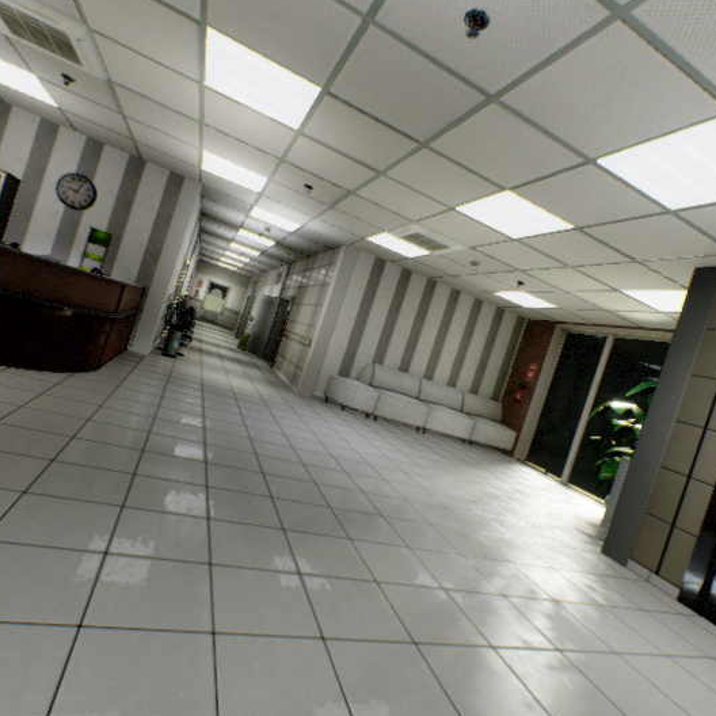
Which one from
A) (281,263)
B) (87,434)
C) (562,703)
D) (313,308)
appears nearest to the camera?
(562,703)

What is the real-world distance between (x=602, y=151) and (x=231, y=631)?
3.87 m

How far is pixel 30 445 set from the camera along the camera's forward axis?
117 inches

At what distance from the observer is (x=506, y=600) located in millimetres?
2974

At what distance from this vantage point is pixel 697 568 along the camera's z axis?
3975 millimetres

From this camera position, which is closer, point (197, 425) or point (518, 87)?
point (518, 87)

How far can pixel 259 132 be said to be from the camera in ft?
15.9

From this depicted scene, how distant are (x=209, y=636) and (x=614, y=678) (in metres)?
2.25

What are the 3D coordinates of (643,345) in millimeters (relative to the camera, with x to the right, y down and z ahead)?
(5322, -245, 8109)

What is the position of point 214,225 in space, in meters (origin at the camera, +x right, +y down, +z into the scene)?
(-3.91, -3.62, 11.79)

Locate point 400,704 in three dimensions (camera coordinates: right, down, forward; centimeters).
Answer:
(17, 140, 178)

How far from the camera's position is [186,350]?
1034 cm

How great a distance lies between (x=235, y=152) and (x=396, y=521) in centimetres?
499

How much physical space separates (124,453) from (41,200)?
241 inches

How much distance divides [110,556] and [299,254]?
10660 millimetres

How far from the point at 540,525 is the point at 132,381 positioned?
211 inches

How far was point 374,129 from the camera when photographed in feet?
13.1

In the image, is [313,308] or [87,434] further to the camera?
[313,308]

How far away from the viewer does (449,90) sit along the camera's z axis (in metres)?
3.10

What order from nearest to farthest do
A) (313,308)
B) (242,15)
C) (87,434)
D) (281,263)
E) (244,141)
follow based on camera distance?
(242,15) → (87,434) → (244,141) → (313,308) → (281,263)

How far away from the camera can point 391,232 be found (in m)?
6.98

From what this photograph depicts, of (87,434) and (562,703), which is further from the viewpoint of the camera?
(87,434)

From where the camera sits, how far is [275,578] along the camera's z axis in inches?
92.9
